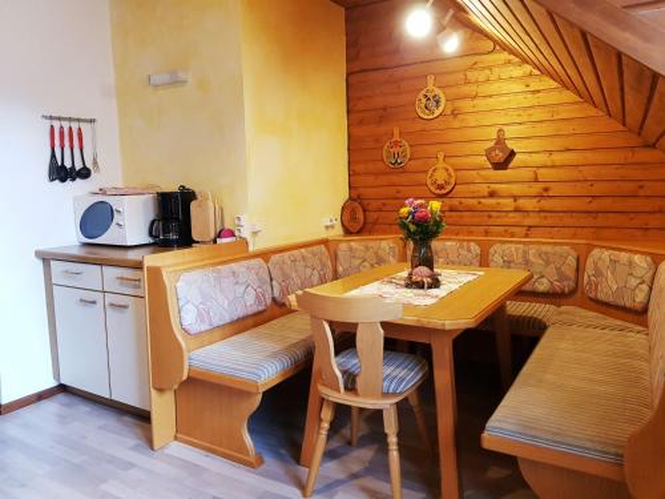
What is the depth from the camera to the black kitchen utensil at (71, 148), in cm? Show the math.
Opposite edges: (71, 126), (71, 181)
True span parallel to the image plane ≈ 34.6 cm
Apparent span = 181 - 126 = 55 px
Focal length ≈ 500 px
Distance = focal length × true span / apparent span = 500 × 34.6 / 55 = 314.5 cm
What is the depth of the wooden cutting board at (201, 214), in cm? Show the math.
Opposite edges: (202, 192), (203, 243)
True span parallel to the image plane ≈ 30.0 cm
Apparent span = √((203 - 202)² + (243 - 192)²) = 51 px
Distance = focal length × true span / apparent span = 500 × 30.0 / 51 = 294.1 cm
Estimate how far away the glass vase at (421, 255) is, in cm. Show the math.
Opposite edges: (429, 241), (429, 268)
True span parallel to the image plane ≈ 13.5 cm
Apparent span = 268 - 241 = 27 px
Distance = focal length × true span / apparent span = 500 × 13.5 / 27 = 250.0 cm
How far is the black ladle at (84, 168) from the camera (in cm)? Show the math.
Opposite edges: (79, 125), (79, 179)
True span parallel to the image plane ≈ 34.7 cm
Apparent span = 179 - 125 = 54 px
Distance = focal length × true span / apparent span = 500 × 34.7 / 54 = 321.3 cm
